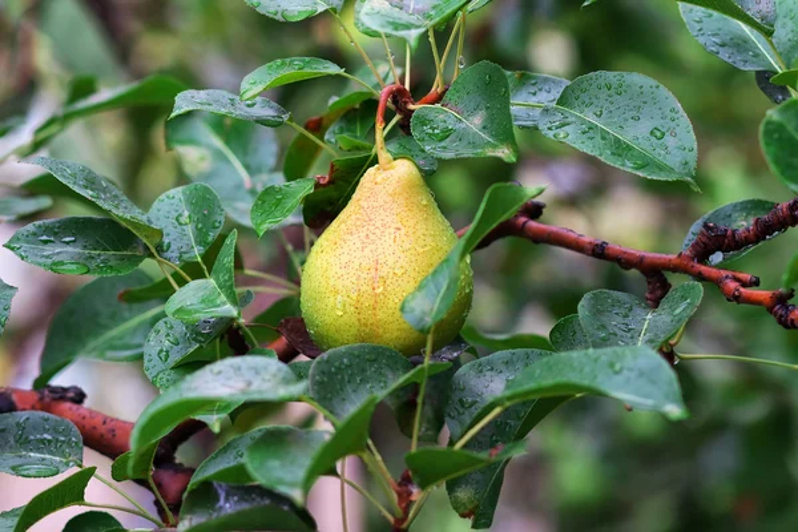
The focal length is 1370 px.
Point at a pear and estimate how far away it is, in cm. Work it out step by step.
Position in the image: (381, 265)
Edge pixels: (350, 343), (416, 168)
Size in the image = sqrt((416 - 350)^2 + (343 - 168)^2) = 187 px
True size: about 7.6 cm
Depth = focal length * true size / size in the image = 1370 * 7.6 / 187 = 55.7 cm
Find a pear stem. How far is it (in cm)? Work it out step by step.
Position in the image: (382, 127)
Edge pixels: (381, 168), (386, 87)
Size in the image = sqrt((386 - 381)^2 + (168 - 87)^2) = 81 px
True size: about 3.4 cm
Depth = focal length * true size / size in the image = 1370 * 3.4 / 81 = 57.5 cm
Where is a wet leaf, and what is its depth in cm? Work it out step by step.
Position in the image: (625, 125)
Edge pixels: (557, 100), (697, 152)
Size in the image = sqrt((697 - 557)^2 + (152 - 100)^2) = 149 px
True size: about 6.0 cm
Depth = focal length * true size / size in the image = 1370 * 6.0 / 149 = 55.2 cm
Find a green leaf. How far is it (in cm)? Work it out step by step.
Position in the image: (603, 378)
Edge pixels: (507, 383), (677, 381)
Size in the image = sqrt((677 - 507)^2 + (383 - 381)^2) = 170 px
True size: about 5.6 cm
Depth = focal length * true size / size in the image = 1370 * 5.6 / 170 = 45.1 cm
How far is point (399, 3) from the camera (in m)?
0.517
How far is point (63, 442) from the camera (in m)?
0.595
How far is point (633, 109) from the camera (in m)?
0.559
